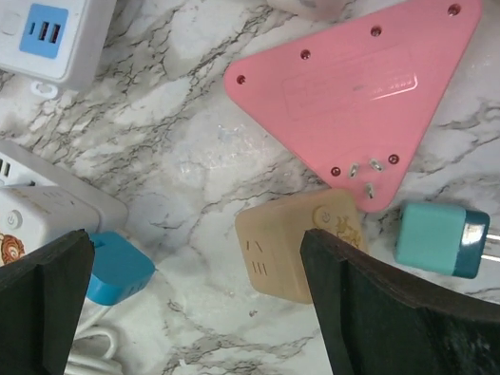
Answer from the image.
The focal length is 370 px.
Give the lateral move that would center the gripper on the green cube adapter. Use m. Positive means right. 0.143
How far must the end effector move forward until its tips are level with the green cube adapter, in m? 0.037
